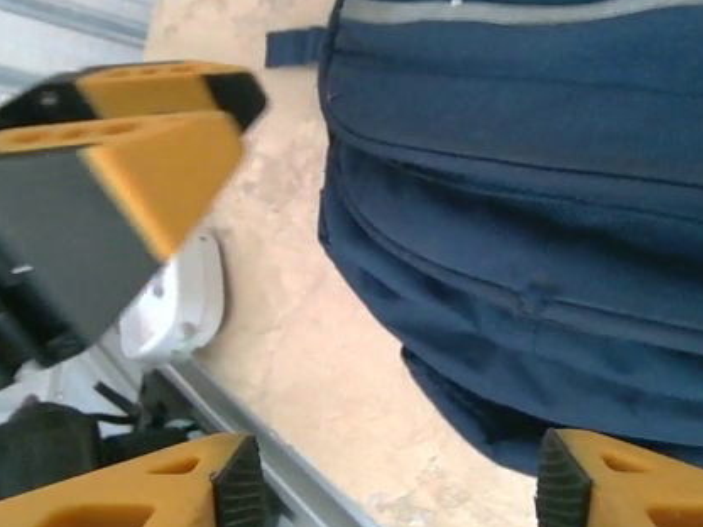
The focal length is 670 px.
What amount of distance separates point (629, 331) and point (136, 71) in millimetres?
189

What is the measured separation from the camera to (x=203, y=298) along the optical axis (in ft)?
1.551

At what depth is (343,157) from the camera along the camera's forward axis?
0.255 meters

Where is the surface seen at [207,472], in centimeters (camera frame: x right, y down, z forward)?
(-1.7, 2.4, 8.0)

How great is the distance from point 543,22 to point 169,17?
0.484 meters

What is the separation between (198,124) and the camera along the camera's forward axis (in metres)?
0.179

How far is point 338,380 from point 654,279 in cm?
25.8

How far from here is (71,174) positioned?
0.166 meters

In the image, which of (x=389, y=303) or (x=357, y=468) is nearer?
(x=389, y=303)

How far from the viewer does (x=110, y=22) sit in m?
0.658

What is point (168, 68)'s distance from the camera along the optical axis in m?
0.244

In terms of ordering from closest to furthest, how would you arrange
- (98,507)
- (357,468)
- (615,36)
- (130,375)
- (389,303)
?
(98,507)
(615,36)
(389,303)
(357,468)
(130,375)

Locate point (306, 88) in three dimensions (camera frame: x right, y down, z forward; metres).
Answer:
(-0.029, -0.115, 0.434)

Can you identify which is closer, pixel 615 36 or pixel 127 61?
pixel 615 36

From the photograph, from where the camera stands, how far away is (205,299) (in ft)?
1.552

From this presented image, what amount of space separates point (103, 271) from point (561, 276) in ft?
0.401

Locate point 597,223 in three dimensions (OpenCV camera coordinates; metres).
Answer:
(0.067, -0.011, 0.178)

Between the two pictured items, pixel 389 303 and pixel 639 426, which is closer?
pixel 639 426

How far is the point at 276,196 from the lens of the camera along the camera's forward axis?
0.456m

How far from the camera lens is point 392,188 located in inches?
9.10

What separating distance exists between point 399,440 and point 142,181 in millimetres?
237

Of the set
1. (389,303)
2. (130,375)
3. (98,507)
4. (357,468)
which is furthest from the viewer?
(130,375)

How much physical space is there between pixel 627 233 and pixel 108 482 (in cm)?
14.1
